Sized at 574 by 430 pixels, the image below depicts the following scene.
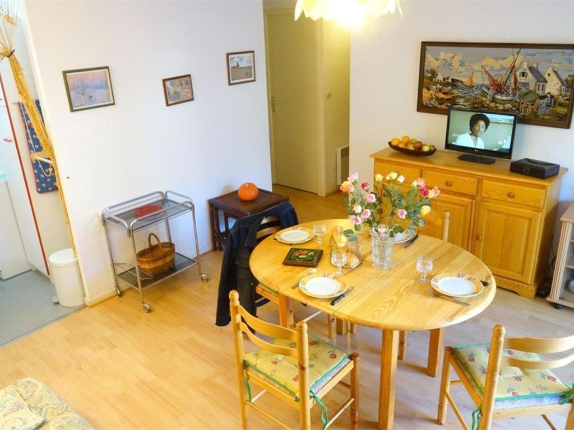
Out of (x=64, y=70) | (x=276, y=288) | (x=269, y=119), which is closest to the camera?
(x=276, y=288)

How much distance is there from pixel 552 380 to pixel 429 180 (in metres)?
1.92

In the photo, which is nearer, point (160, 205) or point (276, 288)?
point (276, 288)

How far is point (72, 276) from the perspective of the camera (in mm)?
3715

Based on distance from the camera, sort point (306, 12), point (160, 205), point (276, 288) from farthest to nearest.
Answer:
point (160, 205), point (276, 288), point (306, 12)

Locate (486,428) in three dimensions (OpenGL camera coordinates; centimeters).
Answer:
(86, -92, -215)

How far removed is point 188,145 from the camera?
419cm

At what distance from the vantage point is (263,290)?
311cm

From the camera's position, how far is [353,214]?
2.55 metres

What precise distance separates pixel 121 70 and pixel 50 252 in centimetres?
158

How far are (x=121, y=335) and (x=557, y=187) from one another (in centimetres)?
321

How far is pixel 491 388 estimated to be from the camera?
6.77 feet

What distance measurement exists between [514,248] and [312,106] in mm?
2675

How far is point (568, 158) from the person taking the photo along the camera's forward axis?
3.59m

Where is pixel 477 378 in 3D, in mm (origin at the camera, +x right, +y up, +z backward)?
(862, -738, -2266)

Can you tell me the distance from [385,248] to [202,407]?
134 centimetres

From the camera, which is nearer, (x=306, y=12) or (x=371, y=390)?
(x=306, y=12)

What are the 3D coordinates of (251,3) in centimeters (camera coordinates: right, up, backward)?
(-31, 184, -435)

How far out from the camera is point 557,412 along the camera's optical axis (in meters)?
2.16

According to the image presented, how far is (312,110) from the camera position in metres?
5.45

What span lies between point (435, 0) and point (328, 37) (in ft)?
4.69

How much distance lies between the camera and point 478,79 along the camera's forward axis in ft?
12.5

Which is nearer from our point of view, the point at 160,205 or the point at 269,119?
the point at 160,205
